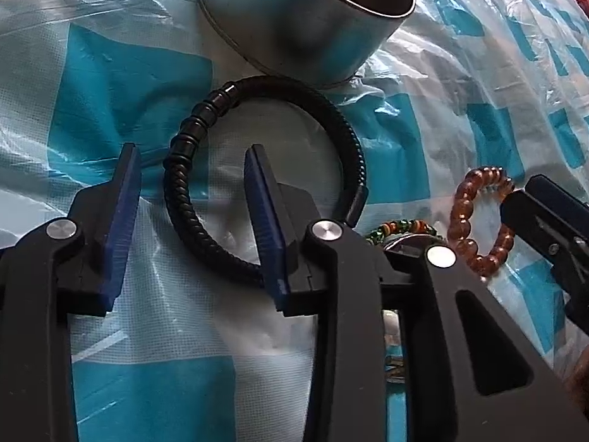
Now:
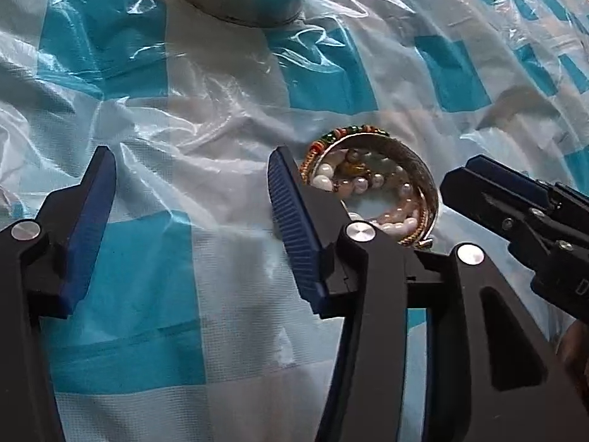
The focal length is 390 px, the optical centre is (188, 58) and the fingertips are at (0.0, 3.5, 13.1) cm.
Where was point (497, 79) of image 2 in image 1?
[534, 153]
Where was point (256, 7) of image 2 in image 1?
[318, 66]
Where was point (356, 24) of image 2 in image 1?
[416, 87]
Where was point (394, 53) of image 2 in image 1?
[449, 125]
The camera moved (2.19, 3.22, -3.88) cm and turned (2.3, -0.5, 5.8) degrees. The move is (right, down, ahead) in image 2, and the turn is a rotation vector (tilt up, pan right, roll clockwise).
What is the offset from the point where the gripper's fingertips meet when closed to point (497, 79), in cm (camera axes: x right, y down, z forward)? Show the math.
Match in image 1: (534, 153)
Lens distortion: too large to triangulate
Depth ≈ 21.5 cm
Right of the camera ≈ 22.2 cm
Down from the camera ≈ 1.5 cm
From the fingertips = (right, down, depth) − fingertips = (22.2, 1.5, 21.5) − (0.0, 3.5, 13.1) = (22.2, -2.0, 8.4) cm
If I closed now, would that point be between the fingertips? no
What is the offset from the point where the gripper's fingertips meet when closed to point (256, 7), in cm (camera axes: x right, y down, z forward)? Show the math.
Match in image 1: (318, 66)
Lens distortion: small
Corrected for the turn = (318, 66) rotated by (-2.3, 0.5, -5.8) degrees = (323, 68)
Disparity in x = 323 − 256 = 67 px
Pixels from centre = 323 − 188 = 135 px
Depth = (focal length × move right − pixels from centre × move ahead) ÷ disparity = (390 × 2.19 − 135 × (-3.88)) ÷ 67 = (854.1 − (-523.8)) ÷ 67 = 1377.9 ÷ 67 = 20.6 cm
Right of the camera = (x − centre x) × depth ÷ focal length = (256 − 188) × 20.6 ÷ 390 = 3.6 cm
Down from the camera = (y − centre y) × depth ÷ focal length = (7 − 58) × 20.6 ÷ 390 = -2.7 cm
From the fingertips = (right, down, depth) − fingertips = (3.6, -2.7, 20.6) − (0.0, 3.5, 13.1) = (3.6, -6.2, 7.5) cm
If I closed now, would that point be between the fingertips? no
